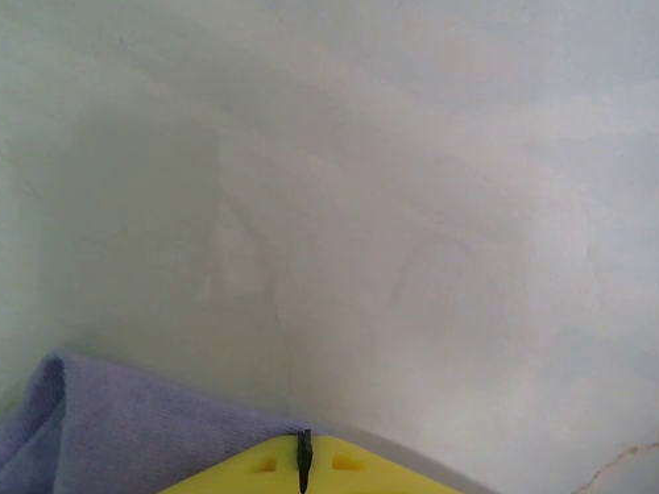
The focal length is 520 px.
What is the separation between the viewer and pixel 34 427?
0.076 metres

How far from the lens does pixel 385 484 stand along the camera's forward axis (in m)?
0.071

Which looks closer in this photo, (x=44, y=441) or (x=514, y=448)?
(x=44, y=441)

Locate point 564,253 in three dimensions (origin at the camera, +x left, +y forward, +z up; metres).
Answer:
(-0.049, 0.111, -0.001)

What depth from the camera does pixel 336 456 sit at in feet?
0.265

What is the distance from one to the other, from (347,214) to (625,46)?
0.069m

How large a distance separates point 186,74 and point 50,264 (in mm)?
36

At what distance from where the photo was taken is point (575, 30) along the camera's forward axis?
0.347ft

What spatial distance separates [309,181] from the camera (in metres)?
0.089

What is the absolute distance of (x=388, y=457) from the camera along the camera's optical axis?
0.101 metres

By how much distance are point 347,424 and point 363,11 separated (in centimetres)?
7.4

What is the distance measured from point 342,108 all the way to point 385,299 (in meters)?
0.035

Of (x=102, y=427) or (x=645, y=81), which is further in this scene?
(x=645, y=81)

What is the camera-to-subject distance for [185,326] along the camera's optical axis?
0.084 metres

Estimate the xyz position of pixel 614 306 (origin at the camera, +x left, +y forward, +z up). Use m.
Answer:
(-0.063, 0.118, -0.013)

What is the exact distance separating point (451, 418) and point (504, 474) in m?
0.021

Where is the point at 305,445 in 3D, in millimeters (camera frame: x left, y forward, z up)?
(4, 84, -33)

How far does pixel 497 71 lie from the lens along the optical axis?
0.329ft

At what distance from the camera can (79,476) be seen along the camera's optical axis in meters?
0.076

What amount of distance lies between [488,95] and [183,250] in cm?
6.3

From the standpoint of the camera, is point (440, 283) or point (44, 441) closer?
point (44, 441)
